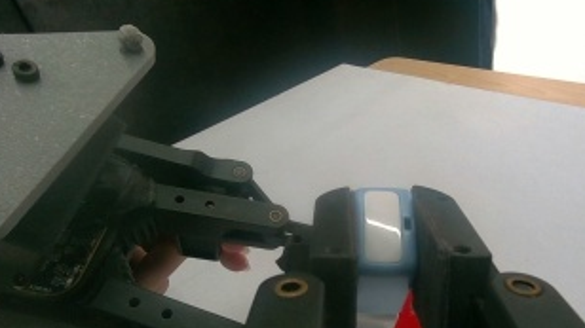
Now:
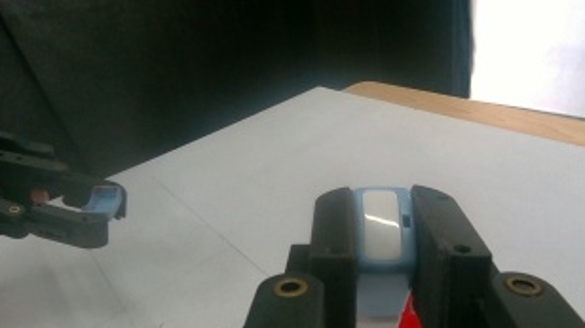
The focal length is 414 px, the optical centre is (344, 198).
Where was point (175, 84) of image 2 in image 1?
[192, 68]
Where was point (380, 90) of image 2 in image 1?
[407, 65]
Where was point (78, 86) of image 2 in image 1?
hidden
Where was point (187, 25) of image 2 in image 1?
[202, 7]
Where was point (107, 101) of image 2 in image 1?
hidden
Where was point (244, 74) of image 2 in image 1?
[261, 56]
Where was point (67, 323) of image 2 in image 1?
hidden
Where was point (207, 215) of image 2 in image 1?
hidden
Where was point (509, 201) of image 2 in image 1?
[563, 178]
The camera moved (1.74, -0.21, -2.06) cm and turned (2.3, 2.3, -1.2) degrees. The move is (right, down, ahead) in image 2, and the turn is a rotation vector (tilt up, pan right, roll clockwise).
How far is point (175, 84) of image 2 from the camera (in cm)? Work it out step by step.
Match in image 1: (192, 68)
Lens distortion: small
Without the rotation = (192, 68) rotated by (-2.3, -2.3, 1.2) degrees = (177, 81)
Parallax in y = 81 - 84 = -3 px, too small to triangulate
Estimated depth ≈ 117.6 cm
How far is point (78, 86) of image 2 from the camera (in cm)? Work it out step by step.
Match in image 1: hidden, so can't triangulate
Estimated depth ≈ 105.9 cm
